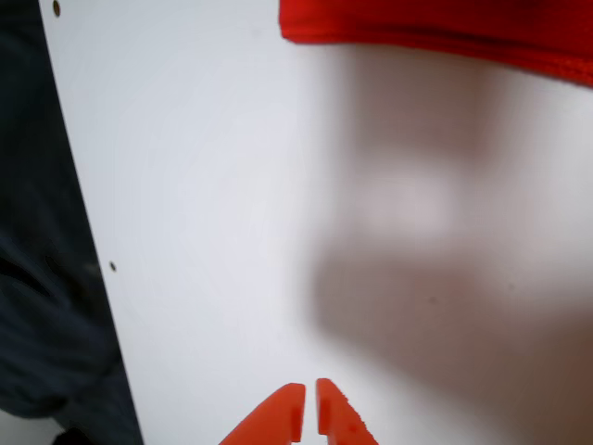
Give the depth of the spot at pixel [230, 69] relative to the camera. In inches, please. 4.6
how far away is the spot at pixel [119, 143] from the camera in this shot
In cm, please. 17.1
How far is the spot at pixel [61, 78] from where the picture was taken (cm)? 18.1
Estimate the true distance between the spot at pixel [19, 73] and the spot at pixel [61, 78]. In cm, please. 10.7
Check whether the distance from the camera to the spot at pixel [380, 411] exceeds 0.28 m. nope
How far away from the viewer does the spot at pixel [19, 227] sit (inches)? 11.9
